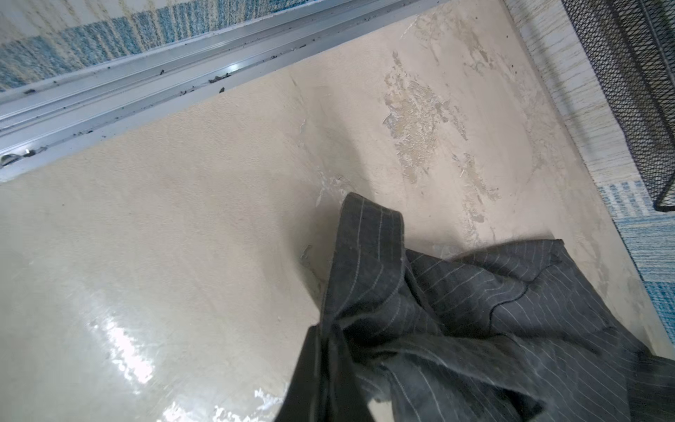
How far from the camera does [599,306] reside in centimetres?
31.0

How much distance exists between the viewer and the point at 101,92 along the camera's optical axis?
19.5 cm

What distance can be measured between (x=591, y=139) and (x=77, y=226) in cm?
66.7

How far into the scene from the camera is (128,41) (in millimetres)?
206

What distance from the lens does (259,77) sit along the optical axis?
212 mm

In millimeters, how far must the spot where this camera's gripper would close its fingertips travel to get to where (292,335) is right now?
109

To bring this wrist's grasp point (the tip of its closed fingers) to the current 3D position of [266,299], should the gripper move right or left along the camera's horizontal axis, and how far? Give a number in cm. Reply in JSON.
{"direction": "left", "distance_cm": 4.5}

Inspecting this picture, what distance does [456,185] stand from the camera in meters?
0.28

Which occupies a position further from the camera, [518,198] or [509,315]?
[518,198]

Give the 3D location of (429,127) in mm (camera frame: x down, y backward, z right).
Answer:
(-84, -277, 125)

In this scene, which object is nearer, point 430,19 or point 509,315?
point 509,315

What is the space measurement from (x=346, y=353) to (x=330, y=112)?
203 mm

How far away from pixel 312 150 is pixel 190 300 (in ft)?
0.48

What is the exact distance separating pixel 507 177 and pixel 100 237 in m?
0.43

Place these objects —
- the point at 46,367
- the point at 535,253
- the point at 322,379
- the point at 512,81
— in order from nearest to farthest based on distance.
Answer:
the point at 322,379 → the point at 46,367 → the point at 535,253 → the point at 512,81

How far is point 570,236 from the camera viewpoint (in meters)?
0.35

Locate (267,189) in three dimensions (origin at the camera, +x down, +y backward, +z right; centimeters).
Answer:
(-1.1, -19.8, -4.8)

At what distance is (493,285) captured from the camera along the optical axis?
23.8cm

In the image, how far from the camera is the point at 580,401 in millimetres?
238

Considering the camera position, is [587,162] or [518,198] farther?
[587,162]

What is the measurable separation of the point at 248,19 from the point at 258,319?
290 millimetres

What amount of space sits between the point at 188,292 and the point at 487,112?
1.301 feet

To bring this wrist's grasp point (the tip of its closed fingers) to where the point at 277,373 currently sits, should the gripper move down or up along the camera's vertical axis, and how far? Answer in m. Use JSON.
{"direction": "down", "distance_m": 0.071}

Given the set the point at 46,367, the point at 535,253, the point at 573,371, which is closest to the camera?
the point at 46,367

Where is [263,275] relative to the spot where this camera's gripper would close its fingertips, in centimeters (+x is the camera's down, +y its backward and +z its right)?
(0.2, -9.3, -4.8)

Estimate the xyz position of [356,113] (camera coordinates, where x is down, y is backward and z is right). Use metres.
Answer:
(-0.087, -0.243, 0.033)

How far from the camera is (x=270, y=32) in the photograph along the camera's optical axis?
0.26 meters
